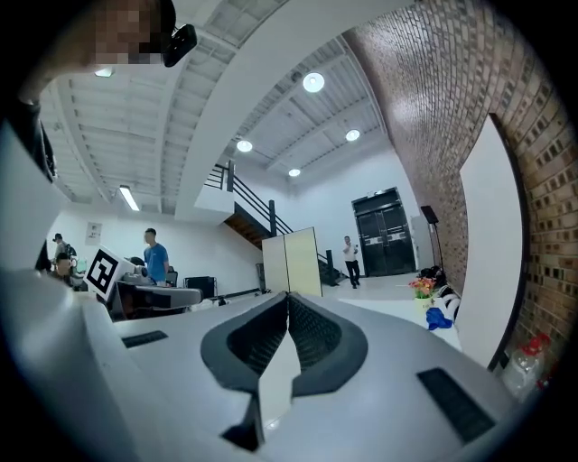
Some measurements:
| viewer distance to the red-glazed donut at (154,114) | Can't see any red-glazed donut |
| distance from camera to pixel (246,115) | 1.07 meters |
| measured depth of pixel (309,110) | 3.96 meters |
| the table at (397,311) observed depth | 0.61 meters |
